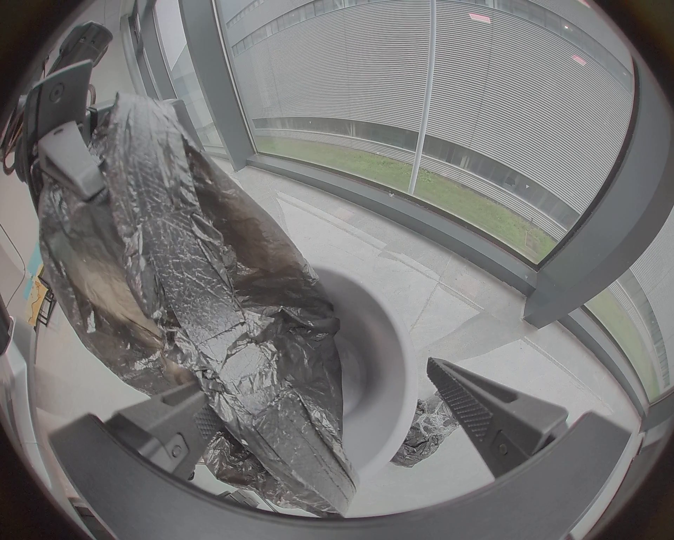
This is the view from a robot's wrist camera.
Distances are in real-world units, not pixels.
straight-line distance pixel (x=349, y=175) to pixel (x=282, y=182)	33 centimeters
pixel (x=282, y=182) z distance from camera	77 centimeters
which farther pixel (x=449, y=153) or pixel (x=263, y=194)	pixel (x=263, y=194)
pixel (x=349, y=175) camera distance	64 centimeters
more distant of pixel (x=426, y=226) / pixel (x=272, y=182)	pixel (x=272, y=182)
